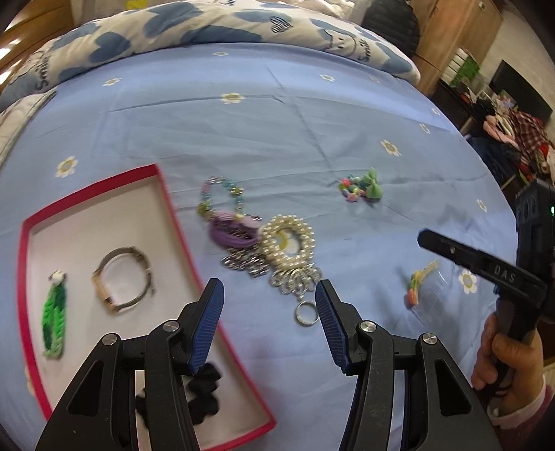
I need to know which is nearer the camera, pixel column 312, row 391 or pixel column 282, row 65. Going with pixel column 312, row 391.
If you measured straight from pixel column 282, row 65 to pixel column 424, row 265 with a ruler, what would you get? Close to 23.8 inches.
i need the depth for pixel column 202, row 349 2.9 inches or so.
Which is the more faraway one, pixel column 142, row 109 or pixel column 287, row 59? Pixel column 287, row 59, by depth.
